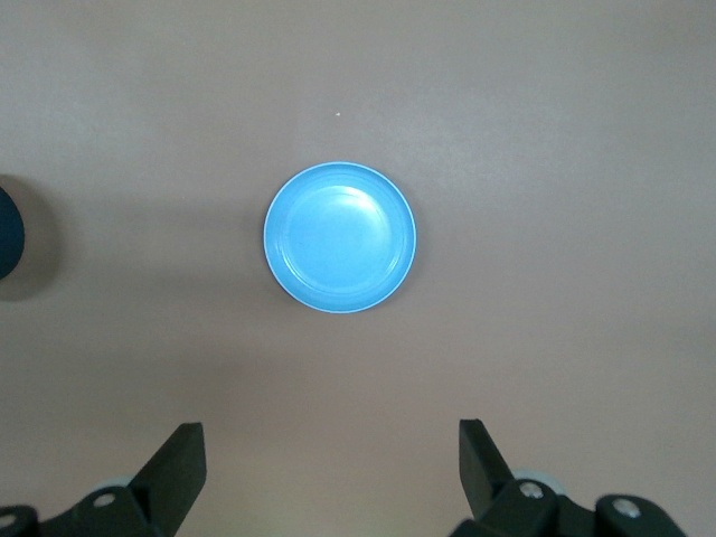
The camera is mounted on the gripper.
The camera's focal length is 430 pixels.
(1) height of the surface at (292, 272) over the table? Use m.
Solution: 0.015 m
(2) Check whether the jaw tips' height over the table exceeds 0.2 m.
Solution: yes
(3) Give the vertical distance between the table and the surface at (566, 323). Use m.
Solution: 0.000 m
